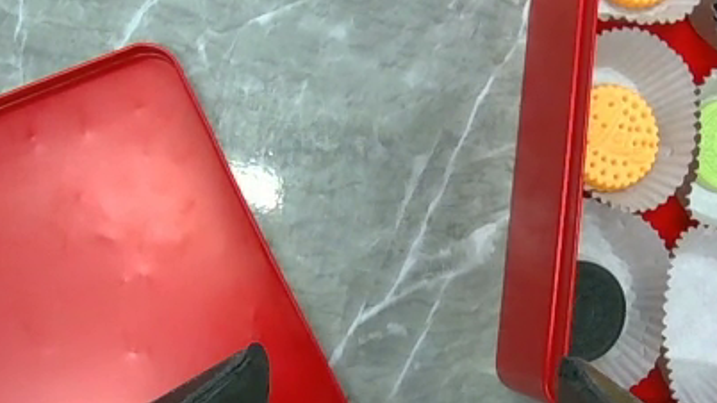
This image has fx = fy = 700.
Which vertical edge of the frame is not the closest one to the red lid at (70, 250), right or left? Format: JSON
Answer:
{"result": "right"}
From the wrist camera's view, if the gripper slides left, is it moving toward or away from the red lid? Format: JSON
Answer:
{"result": "toward"}
